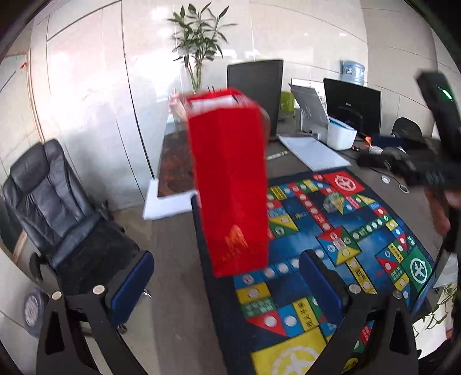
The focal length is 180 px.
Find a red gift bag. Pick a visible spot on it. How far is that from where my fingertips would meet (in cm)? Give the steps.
Where the fingertips would meet: pixel (227, 246), depth ≈ 13.1 cm
Red gift bag: pixel (226, 137), depth ≈ 18.5 cm
Ahead = object depth - fingertip depth = 18.5 - 13.1 = 5.4 cm
Right of the fingertips ≈ -0.1 cm
Down from the fingertips ≈ -10.3 cm
Distance = √(ahead² + right² + down²) = √(5.4² + (-0.1)² + (-10.3)²) = 11.6 cm
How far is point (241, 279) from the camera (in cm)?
31.2
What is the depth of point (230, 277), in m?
0.317
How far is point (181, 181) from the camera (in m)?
0.585
